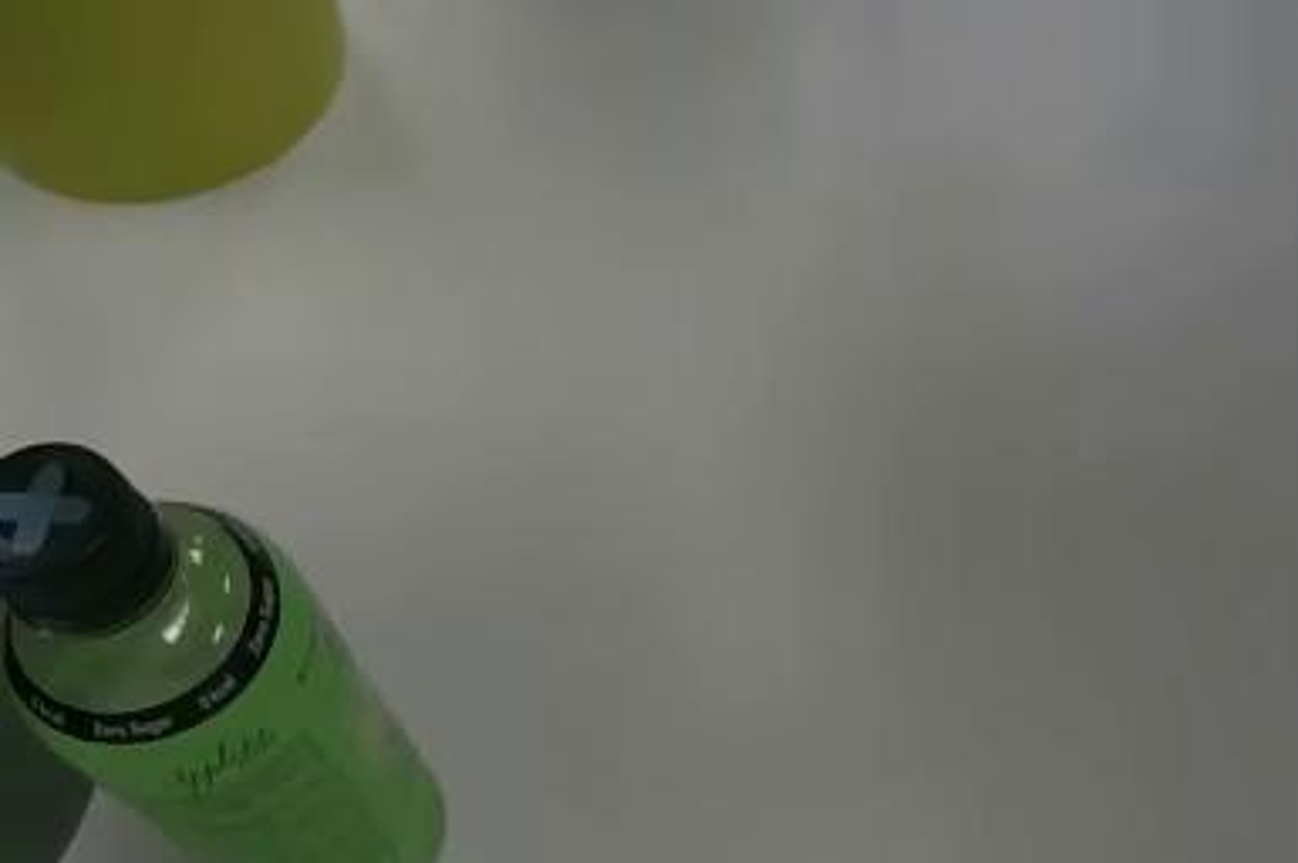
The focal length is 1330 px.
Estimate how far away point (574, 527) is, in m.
0.475
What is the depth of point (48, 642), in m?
0.257
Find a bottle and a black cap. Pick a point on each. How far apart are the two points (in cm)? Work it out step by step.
Bottle: pixel (200, 675), depth ≈ 26.8 cm
Black cap: pixel (69, 534), depth ≈ 23.6 cm
Offset across the image ≈ 2.8 cm
Depth offset = 26.8 - 23.6 = 3.2 cm
Total distance = sqrt(offset across the image^2 + depth offset^2) = sqrt(2.8^2 + 3.2^2) = 4.3 cm
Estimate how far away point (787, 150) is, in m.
0.556
